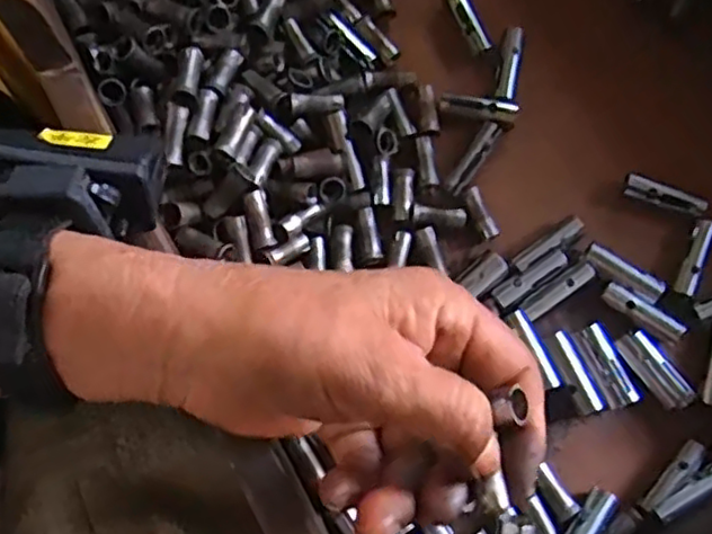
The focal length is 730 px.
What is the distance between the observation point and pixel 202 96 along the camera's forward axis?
317 mm

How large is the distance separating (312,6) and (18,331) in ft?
0.697

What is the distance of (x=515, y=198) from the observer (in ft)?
1.141

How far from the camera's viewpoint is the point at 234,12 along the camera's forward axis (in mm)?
335

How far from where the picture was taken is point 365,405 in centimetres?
20.9

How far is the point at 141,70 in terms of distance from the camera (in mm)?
322

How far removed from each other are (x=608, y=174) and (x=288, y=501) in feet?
0.694

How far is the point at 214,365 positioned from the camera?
0.731 feet

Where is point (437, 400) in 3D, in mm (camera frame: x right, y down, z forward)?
(23, 38, 209)

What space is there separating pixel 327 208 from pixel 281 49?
0.257ft

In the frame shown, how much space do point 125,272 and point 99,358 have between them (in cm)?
2.9

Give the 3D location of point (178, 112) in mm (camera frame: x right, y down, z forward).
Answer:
(-75, -65, 310)

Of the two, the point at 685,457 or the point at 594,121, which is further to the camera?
the point at 594,121

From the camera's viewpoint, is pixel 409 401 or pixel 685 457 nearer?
pixel 409 401

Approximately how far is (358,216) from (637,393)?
143 millimetres

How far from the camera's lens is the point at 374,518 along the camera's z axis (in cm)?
22.0

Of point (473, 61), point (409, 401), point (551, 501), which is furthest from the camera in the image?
point (473, 61)

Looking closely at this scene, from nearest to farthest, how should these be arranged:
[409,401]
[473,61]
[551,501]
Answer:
1. [409,401]
2. [551,501]
3. [473,61]

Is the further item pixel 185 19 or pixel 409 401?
pixel 185 19

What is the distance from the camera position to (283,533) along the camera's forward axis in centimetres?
26.8

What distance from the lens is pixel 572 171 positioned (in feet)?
1.154

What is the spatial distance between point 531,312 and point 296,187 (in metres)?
0.117

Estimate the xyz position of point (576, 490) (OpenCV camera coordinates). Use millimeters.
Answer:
(94, 96, 314)
